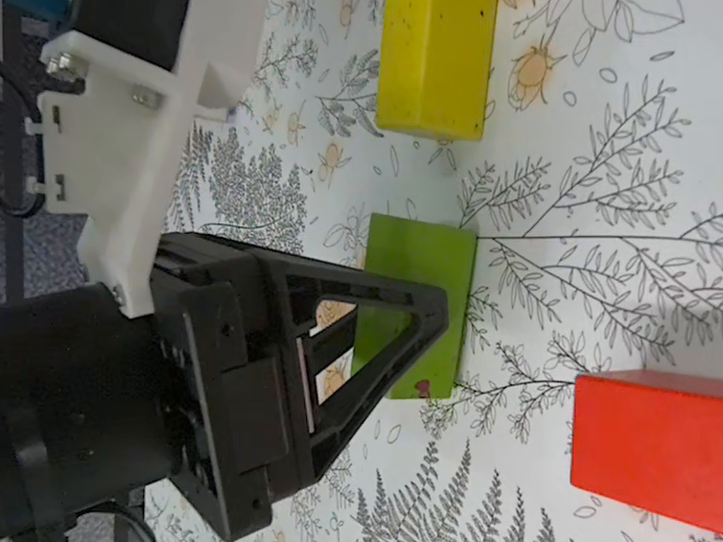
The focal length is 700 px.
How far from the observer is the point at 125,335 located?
191mm

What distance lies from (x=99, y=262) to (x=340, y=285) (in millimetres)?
65

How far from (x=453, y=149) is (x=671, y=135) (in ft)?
0.31

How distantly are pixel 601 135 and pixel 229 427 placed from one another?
137 millimetres

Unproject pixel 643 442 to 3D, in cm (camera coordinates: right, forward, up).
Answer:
(7.0, 16.3, -4.0)

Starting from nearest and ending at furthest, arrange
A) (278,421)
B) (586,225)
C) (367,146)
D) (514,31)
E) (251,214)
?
(278,421)
(586,225)
(514,31)
(367,146)
(251,214)

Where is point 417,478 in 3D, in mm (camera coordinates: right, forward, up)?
(25, 289, -83)

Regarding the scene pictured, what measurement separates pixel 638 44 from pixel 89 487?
191 mm

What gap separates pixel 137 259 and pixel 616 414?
126 millimetres

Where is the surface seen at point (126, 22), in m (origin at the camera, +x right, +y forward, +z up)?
(-0.055, 0.185, 0.055)

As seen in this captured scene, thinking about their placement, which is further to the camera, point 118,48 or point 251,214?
point 251,214

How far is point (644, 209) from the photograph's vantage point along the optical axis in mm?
201

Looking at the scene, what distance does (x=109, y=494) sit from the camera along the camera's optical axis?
0.19 metres

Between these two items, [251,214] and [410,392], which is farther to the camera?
[251,214]

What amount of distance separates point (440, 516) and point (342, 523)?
81mm

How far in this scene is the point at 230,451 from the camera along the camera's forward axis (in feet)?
0.57

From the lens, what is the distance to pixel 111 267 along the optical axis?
0.626ft

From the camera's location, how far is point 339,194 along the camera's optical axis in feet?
1.15

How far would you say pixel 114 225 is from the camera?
0.639 ft

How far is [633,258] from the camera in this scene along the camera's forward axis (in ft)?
0.66

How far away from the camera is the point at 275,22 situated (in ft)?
1.35

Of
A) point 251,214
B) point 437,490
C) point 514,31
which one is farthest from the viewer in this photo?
point 251,214

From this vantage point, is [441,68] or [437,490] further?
[437,490]
